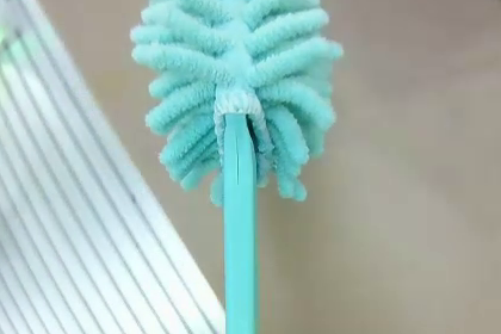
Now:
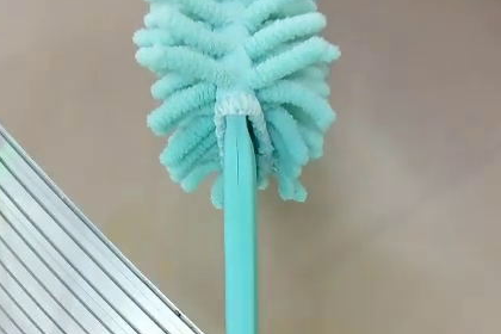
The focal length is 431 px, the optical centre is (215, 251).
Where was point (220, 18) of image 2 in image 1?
moved
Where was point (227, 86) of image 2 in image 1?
moved
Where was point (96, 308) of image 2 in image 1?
[61, 180]
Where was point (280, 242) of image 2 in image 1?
hidden
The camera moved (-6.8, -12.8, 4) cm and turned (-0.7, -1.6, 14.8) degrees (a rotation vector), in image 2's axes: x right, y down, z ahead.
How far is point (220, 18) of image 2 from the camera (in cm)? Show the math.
Same point in image 1: it moved, so can't triangulate
Estimated depth ≈ 11.7 cm
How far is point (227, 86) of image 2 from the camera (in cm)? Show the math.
Same point in image 1: it moved, so can't triangulate
Estimated depth ≈ 11.7 cm
